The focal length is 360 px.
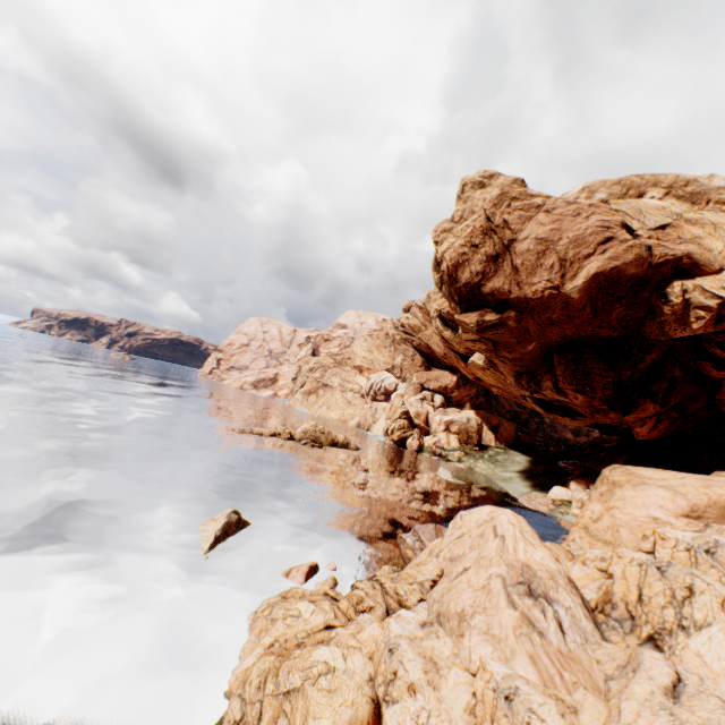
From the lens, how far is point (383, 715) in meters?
7.01

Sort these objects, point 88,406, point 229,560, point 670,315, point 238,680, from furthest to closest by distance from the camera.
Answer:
point 88,406, point 670,315, point 229,560, point 238,680

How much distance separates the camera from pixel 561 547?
10.6 m

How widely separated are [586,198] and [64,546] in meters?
55.6

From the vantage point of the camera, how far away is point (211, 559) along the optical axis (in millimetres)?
15242

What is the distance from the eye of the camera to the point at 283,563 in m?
16.2

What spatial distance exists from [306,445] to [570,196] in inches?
1793

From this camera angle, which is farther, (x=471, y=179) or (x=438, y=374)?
(x=438, y=374)

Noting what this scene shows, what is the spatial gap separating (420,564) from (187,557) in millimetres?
10368

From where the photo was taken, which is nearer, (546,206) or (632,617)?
(632,617)

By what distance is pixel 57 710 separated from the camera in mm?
7949

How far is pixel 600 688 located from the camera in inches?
254

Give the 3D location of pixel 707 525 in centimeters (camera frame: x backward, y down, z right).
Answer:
(-916, 411, 872)

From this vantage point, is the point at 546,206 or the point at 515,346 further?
the point at 515,346

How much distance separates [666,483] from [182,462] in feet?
92.0

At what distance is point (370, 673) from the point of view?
7.59m

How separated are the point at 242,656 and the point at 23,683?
486 centimetres

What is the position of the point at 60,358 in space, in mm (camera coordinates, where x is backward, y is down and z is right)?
(-79000, -864, -65792)

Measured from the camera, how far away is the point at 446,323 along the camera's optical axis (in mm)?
65812

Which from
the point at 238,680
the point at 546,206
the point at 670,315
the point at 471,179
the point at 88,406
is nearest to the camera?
the point at 238,680

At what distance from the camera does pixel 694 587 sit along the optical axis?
24.1 ft

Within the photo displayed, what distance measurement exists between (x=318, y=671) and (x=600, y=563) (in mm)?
7252

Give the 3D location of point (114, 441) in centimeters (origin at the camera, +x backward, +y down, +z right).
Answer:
(-2858, 621, -1951)
